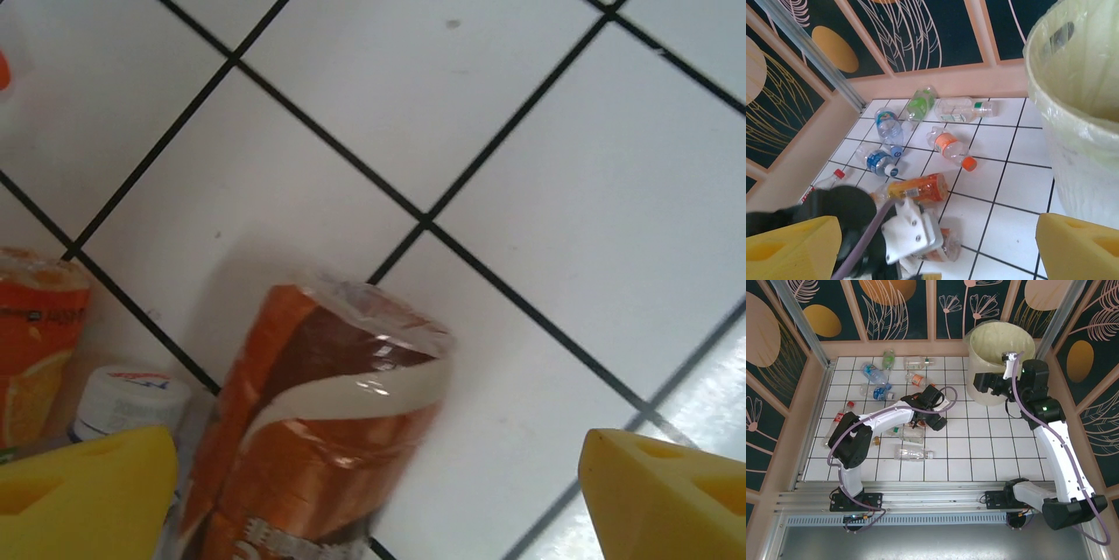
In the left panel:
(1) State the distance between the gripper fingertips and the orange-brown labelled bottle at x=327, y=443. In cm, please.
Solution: ~1.8 cm
